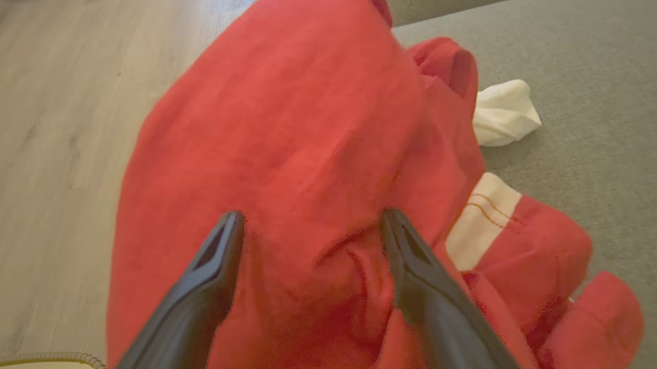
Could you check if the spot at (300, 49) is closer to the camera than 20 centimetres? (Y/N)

Y.

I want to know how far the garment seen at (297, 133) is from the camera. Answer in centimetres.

11.0 centimetres.

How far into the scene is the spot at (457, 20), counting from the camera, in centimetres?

29.4 centimetres.

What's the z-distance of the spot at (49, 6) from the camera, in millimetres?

1236 millimetres.

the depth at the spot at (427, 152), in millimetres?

123 millimetres.

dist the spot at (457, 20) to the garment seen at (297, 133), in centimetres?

25.2 centimetres.

